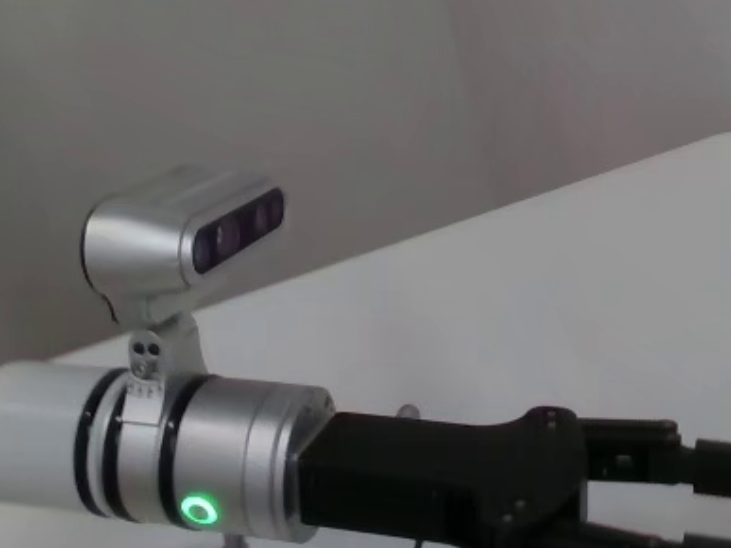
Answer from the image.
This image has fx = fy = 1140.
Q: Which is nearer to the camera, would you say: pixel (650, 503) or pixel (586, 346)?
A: pixel (650, 503)
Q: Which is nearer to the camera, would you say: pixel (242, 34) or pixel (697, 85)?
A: pixel (697, 85)
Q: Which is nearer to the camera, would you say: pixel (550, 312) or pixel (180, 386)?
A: pixel (180, 386)
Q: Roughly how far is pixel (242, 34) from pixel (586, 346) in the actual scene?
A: about 0.800 metres
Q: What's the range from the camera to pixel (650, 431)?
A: about 0.408 metres
